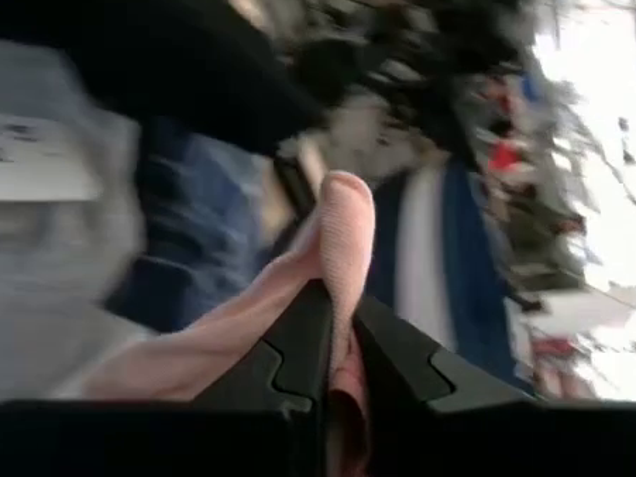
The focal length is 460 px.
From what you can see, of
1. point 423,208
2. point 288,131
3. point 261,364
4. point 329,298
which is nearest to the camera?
point 261,364

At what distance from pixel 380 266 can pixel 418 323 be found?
7.5 cm

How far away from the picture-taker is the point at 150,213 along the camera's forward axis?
16.5 cm

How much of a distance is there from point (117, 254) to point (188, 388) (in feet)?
0.21

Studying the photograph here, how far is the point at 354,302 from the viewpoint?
95mm

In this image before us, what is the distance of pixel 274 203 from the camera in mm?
656

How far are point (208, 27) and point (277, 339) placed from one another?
0.09m

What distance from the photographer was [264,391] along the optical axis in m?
0.06

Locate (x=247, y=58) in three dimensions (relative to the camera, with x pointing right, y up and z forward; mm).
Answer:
(-20, 51, 129)

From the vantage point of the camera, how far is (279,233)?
1.805 feet

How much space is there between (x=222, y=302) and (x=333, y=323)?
10.8cm

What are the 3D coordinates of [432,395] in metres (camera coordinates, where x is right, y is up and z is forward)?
(0.015, -0.020, 0.060)

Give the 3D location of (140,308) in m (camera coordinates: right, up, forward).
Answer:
(-0.063, -0.025, 0.157)

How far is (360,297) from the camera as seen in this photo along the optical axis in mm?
98

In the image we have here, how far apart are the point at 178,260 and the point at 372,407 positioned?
0.11m

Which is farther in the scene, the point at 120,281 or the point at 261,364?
the point at 120,281

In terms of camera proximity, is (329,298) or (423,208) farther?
(423,208)

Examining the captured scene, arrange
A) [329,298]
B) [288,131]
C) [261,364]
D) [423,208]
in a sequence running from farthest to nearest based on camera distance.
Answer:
1. [423,208]
2. [288,131]
3. [329,298]
4. [261,364]

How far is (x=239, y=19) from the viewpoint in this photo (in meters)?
0.13

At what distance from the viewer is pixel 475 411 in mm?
48

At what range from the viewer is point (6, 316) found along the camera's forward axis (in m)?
0.11

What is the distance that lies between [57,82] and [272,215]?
20.59 inches

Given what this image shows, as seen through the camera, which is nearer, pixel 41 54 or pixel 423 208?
pixel 41 54
